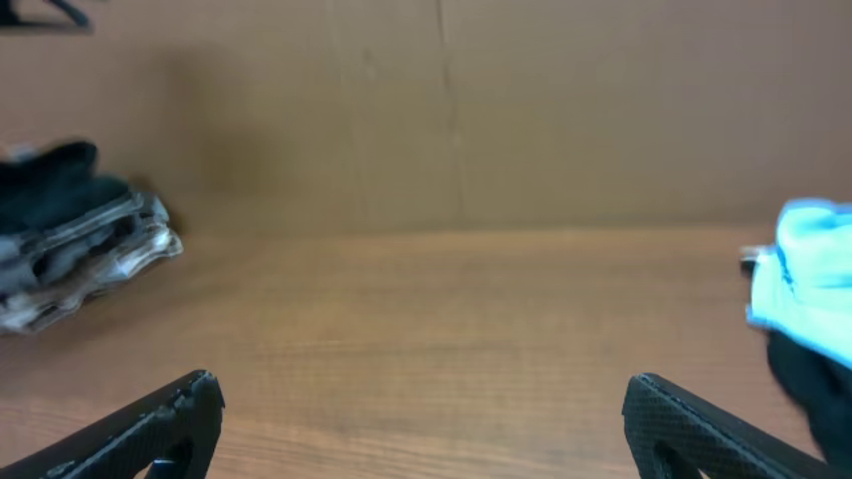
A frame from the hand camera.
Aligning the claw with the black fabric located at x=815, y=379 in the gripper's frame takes 27.9cm to the right and 14.8cm down.
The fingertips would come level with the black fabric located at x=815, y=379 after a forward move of 16.6cm.
